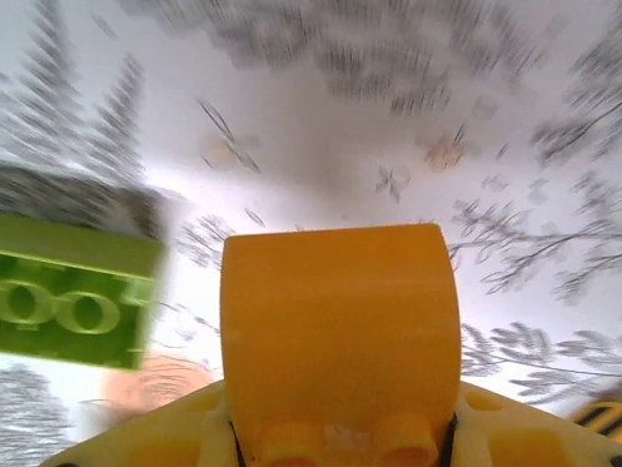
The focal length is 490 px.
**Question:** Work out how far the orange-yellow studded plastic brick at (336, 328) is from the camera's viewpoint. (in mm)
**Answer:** 69

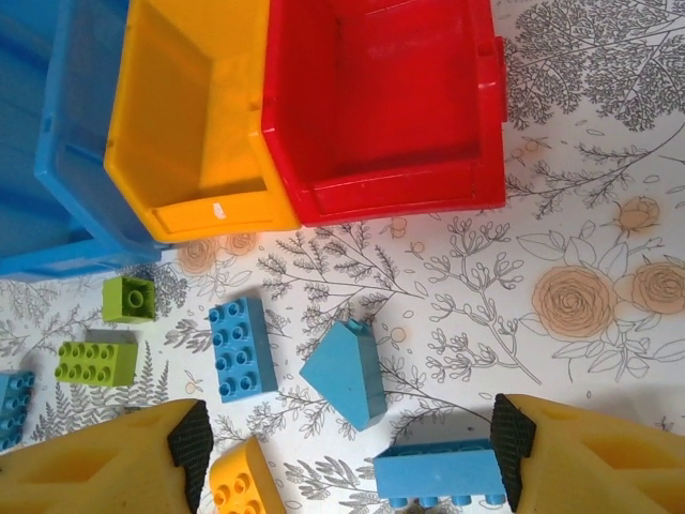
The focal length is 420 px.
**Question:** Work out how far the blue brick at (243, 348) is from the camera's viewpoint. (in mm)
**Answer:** 270

